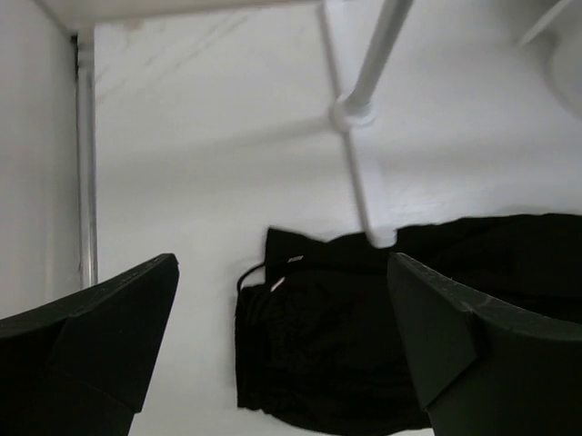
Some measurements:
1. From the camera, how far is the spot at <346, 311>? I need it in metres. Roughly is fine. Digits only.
0.40
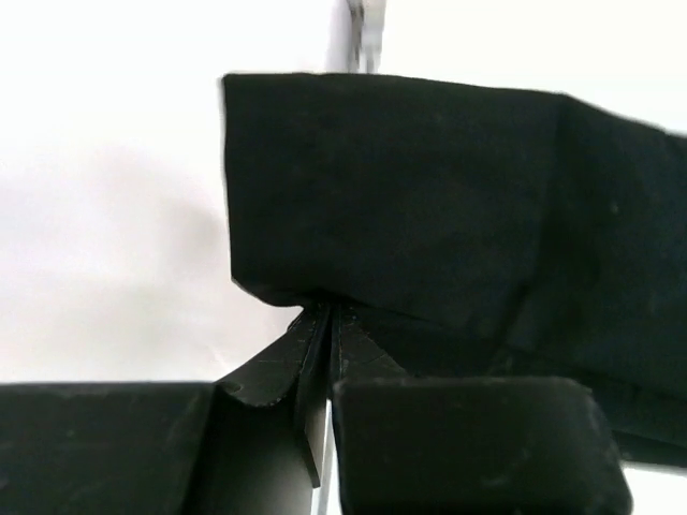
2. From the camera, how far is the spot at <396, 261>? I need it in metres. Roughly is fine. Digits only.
0.16
